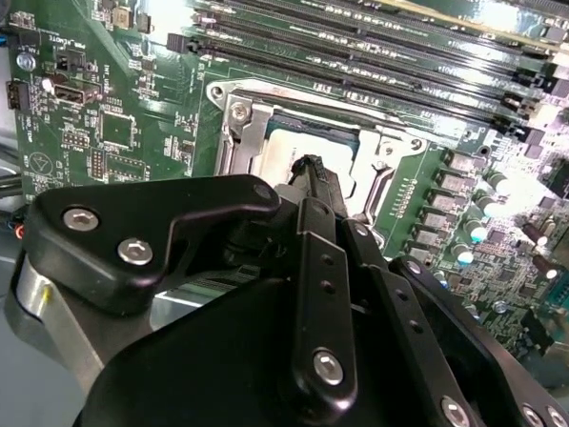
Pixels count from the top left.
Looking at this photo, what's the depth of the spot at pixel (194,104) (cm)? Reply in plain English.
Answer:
The estimated depth of the spot at pixel (194,104) from the camera is 17.5 cm.
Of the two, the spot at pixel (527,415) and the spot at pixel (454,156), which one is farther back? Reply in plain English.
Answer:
Measured from the camera, the farther of the spot at pixel (527,415) and the spot at pixel (454,156) is the spot at pixel (454,156).
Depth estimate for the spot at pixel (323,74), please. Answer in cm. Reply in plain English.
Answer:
From the lens, the spot at pixel (323,74) is about 16.2 cm away.
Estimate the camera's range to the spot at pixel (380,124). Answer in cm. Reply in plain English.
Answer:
Seen from the camera, the spot at pixel (380,124) lies at a depth of 17.1 cm.
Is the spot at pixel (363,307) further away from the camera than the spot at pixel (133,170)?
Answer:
no
